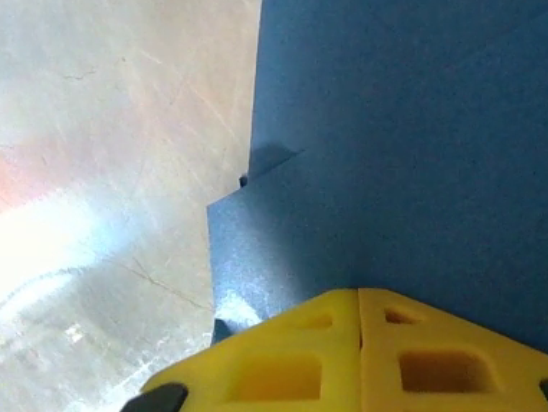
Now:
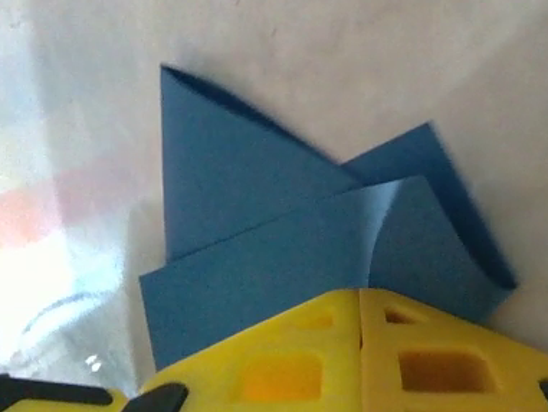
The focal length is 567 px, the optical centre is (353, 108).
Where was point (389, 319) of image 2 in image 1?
on the gripper
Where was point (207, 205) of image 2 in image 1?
[341, 194]
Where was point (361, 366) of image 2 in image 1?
on the gripper
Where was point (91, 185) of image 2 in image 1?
[141, 162]
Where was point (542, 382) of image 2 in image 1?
on the gripper
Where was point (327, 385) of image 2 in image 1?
on the gripper
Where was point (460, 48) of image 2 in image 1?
out of view
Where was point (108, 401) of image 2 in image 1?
out of view
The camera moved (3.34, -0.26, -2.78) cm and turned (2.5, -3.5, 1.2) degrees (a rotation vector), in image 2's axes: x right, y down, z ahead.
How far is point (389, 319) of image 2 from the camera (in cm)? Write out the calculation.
Match in image 1: it moves with the camera, so can't triangulate
Estimated depth ≈ 8.1 cm
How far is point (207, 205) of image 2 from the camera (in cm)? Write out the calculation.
Match in image 1: (341, 194)
Lens distortion: small
Corrected for the turn = (341, 194) rotated by (-2.5, 3.5, -1.2) degrees = (378, 219)
Parallax in x = 378 - 207 = 171 px
Pixels from centre = 378 - 353 = 25 px
Depth = (focal length · move right - pixels from centre · move ahead) / parallax = (567 · 3.34 - 25 · (-2.78)) / 171 = (1893.78 - (-69.5)) / 171 = 1963.28 / 171 = 11.5 cm
